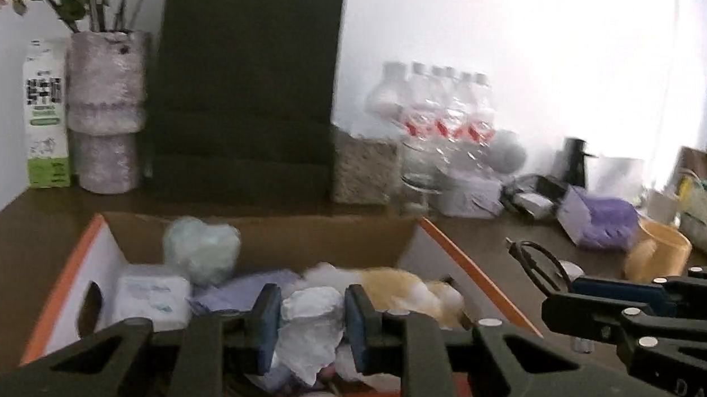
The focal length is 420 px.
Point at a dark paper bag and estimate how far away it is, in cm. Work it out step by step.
Location: (250, 85)
Edge pixels: (148, 91), (332, 102)
Size in pixels = √((332 - 148)² + (102 - 91)²) = 184 px
Real size ≈ 26.0 cm
Distance from the camera = focal length × real size / size in pixels = 420 × 26.0 / 184 = 59.3 cm
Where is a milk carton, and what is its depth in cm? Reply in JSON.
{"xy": [46, 113], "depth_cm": 54.3}
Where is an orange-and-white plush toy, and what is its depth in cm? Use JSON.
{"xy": [408, 290], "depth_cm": 27.2}
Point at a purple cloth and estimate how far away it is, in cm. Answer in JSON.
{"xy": [233, 296], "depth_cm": 30.2}
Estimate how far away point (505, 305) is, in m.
0.29
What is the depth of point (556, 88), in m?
0.74
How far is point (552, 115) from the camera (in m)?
0.76
